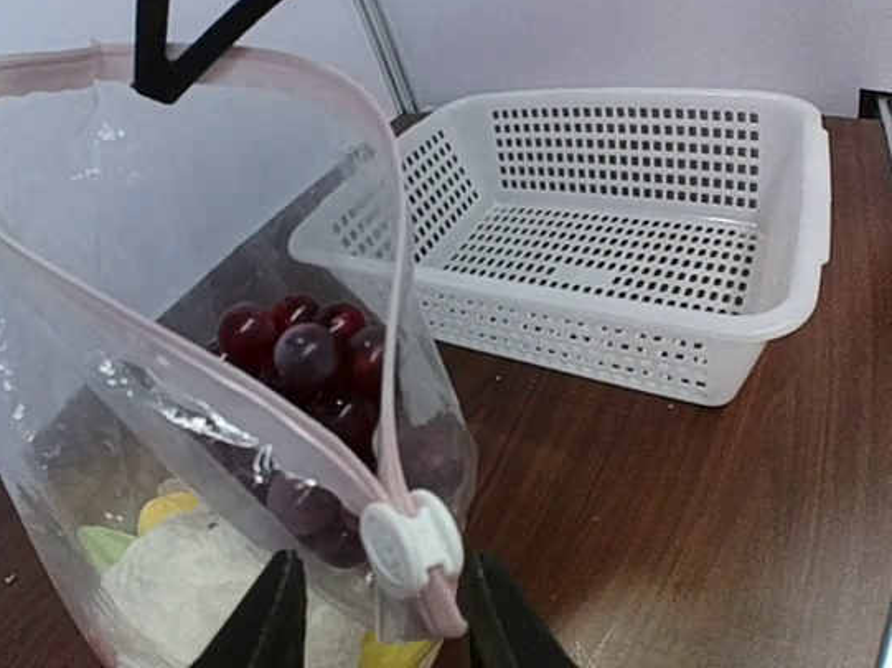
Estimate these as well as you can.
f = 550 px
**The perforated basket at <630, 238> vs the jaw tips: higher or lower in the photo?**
higher

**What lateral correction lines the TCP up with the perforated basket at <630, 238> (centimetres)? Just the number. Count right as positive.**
20.2

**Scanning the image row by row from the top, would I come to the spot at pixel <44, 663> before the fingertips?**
no

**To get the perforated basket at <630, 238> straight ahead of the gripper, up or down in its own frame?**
down

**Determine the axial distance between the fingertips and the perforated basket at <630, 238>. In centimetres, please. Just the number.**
34.1

